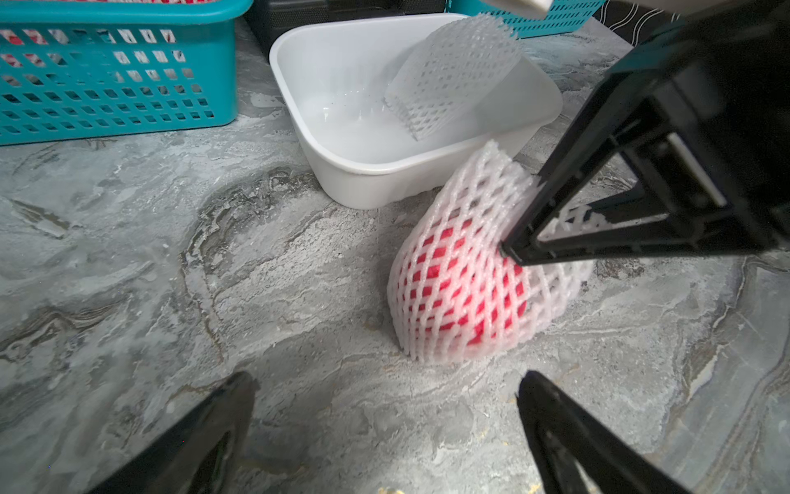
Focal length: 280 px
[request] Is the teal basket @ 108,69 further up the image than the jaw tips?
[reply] Yes.
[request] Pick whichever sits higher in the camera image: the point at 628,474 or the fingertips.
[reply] The fingertips are higher in the camera image.
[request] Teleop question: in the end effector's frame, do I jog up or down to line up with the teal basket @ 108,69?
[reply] The gripper should go up.
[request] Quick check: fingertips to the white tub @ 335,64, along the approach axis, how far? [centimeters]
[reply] About 24.2 cm.
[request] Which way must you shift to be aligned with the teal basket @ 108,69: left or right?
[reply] Left for the teal basket @ 108,69.
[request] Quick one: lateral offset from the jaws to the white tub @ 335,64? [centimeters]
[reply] That's 5.1 cm left.
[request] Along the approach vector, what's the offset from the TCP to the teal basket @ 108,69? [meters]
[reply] It's 0.147 m.
